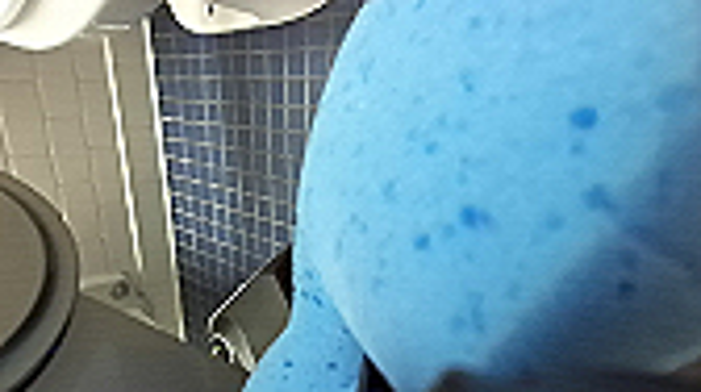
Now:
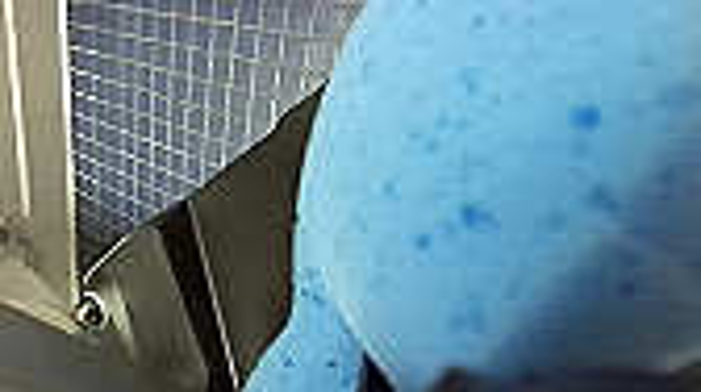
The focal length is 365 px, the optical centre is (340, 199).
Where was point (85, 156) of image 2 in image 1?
[181, 211]
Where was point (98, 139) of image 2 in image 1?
[193, 197]
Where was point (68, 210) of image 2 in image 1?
[171, 261]
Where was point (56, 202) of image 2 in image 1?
[161, 255]
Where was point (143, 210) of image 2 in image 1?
[237, 254]
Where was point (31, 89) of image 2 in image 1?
[136, 160]
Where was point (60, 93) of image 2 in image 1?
[158, 160]
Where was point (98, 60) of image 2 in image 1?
[187, 127]
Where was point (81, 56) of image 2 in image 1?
[172, 125]
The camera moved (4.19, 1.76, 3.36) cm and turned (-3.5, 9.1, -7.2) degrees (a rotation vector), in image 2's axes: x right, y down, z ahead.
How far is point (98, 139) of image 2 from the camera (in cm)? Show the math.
Same point in image 1: (193, 197)
Lens distortion: small
With the camera's turn undone = (193, 197) rotated by (3.5, -9.1, 7.2) degrees = (123, 150)
Parallax in x = 123 − 98 = 25 px
Pixels from centre = 123 − 340 = -217 px
Depth = (focal length × move right − pixels from centre × move ahead) / parallax = (365 × 4.19 − (-217) × 3.36) / 25 = (1529.35 − (-729.12)) / 25 = 2258.47 / 25 = 90.3 cm
